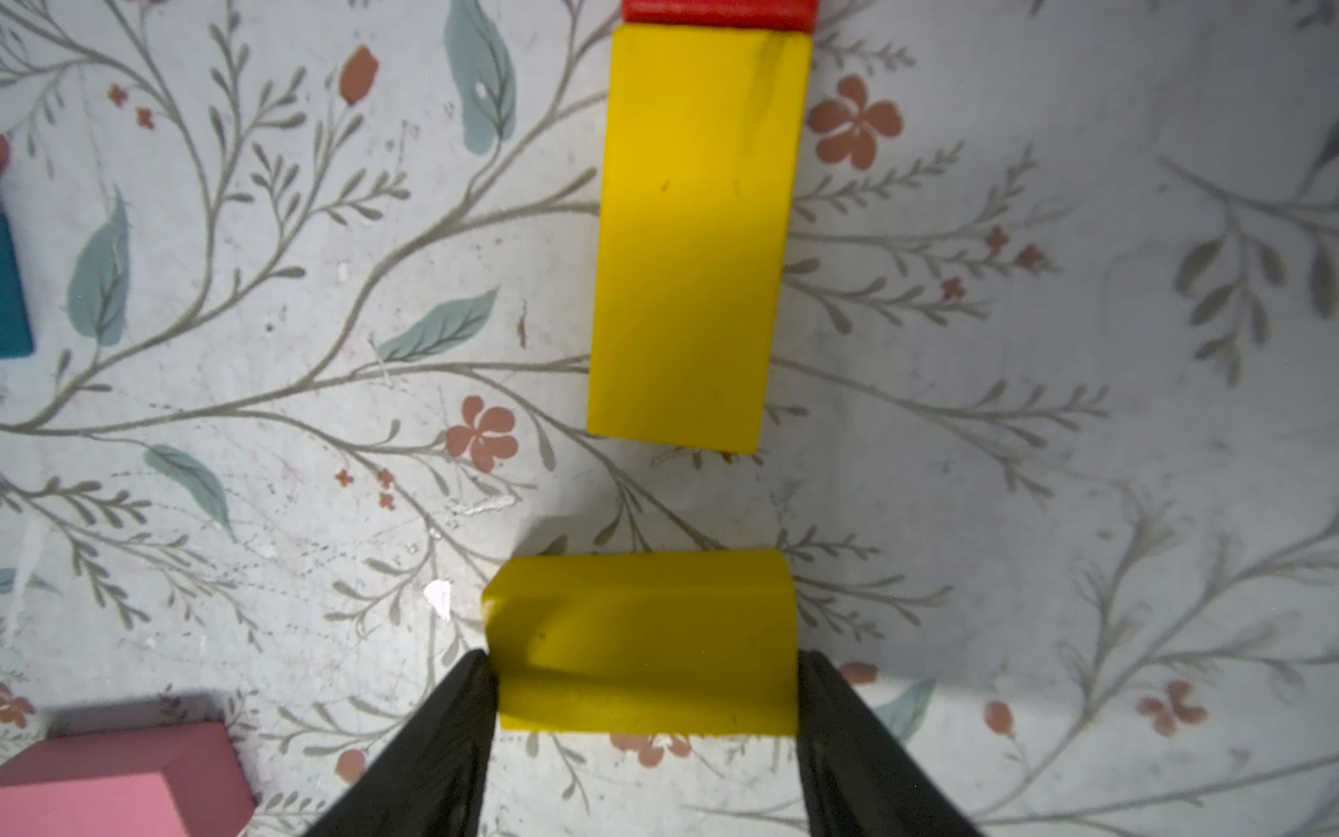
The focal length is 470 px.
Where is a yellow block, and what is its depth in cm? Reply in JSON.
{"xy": [708, 88], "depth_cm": 7.1}
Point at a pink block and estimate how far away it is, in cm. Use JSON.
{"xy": [146, 782], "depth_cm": 11.2}
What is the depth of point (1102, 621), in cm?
9.5
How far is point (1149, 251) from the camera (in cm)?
8.2
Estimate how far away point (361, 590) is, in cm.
11.3
